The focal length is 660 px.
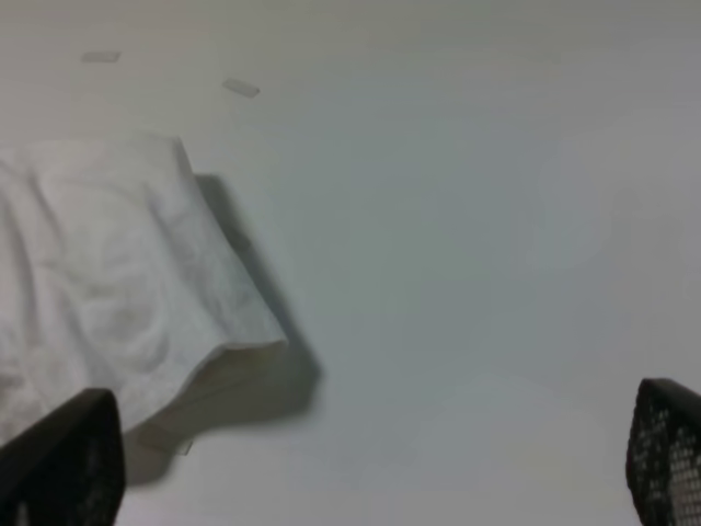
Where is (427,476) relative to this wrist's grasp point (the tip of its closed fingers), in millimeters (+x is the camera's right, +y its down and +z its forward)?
(37, 79, 228)

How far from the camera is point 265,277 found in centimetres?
42.4

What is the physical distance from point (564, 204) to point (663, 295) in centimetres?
8.6

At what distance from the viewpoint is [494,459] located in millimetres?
351

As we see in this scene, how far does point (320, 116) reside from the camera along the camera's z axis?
50.5 centimetres

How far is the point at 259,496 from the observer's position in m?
0.347

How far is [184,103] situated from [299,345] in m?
0.238

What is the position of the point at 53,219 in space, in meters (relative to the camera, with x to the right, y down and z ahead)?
(-0.167, -0.027, 0.378)

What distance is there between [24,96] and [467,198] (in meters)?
0.362

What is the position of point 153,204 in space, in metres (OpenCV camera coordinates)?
(-0.112, -0.037, 0.384)

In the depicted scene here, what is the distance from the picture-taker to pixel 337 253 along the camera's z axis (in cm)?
43.2

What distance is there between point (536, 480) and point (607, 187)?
0.690 feet

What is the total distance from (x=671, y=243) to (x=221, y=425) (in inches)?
11.76

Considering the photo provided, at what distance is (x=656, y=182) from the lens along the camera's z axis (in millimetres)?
450

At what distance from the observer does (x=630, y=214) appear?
1.433ft

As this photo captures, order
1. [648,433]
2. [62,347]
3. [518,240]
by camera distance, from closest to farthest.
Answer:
[648,433] < [62,347] < [518,240]

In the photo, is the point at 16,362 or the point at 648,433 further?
the point at 16,362

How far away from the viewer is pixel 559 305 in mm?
402

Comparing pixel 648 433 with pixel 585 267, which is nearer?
pixel 648 433

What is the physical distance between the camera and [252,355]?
1.288 ft

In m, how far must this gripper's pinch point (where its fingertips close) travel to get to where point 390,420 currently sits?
0.253

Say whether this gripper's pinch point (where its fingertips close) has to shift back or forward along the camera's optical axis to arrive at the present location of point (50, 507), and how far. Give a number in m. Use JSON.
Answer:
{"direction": "back", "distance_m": 0.025}

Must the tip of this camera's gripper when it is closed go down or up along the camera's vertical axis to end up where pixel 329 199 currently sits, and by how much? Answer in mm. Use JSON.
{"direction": "up", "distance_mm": 78}

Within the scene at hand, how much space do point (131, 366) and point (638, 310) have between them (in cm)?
29.2

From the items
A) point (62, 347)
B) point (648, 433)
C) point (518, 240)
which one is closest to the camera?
point (648, 433)

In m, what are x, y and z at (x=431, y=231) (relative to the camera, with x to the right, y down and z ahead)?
(0.055, -0.024, 0.438)

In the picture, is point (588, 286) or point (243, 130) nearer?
point (588, 286)
